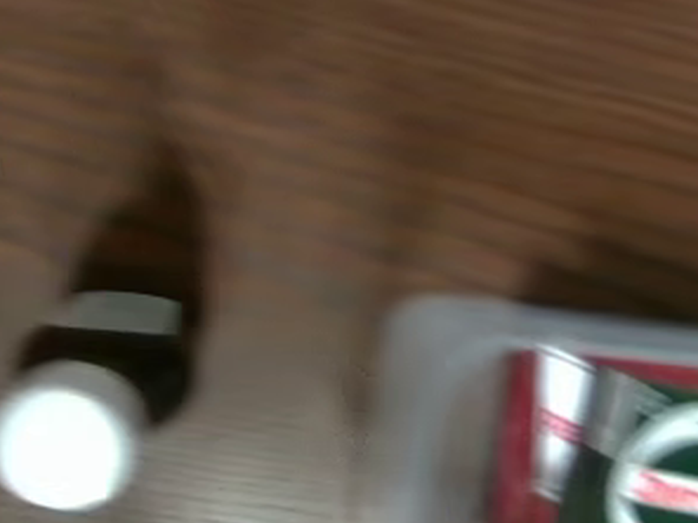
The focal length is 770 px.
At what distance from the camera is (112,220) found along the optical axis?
265 millimetres

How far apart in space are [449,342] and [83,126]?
152mm

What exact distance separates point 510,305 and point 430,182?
55 mm

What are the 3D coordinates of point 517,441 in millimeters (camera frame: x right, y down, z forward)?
(61, 66, 280)

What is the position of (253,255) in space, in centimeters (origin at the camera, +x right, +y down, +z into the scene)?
(-3.5, -0.2, 27.3)

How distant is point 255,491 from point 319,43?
165 millimetres

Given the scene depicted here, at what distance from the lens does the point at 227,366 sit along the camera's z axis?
0.277 meters

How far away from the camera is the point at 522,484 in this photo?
0.271 m

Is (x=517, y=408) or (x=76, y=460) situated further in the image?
(x=517, y=408)

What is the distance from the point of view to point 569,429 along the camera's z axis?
0.828 ft

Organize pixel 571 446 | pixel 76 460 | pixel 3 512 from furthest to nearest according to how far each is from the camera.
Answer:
pixel 3 512
pixel 571 446
pixel 76 460

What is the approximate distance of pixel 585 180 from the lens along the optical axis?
28.6cm

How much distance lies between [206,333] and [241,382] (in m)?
0.023

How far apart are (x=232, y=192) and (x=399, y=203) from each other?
60mm

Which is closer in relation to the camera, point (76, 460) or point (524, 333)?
point (76, 460)

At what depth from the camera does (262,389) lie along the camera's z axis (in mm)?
280

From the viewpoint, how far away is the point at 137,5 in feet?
0.845

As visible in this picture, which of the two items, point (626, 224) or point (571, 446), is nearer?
point (571, 446)

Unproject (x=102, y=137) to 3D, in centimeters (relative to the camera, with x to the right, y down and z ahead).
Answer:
(-8.5, -4.2, 26.1)

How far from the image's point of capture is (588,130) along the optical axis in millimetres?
284

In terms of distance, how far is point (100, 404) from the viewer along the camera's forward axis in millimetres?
163

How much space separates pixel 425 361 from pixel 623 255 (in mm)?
84

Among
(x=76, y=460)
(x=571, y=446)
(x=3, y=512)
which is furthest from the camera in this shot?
(x=3, y=512)
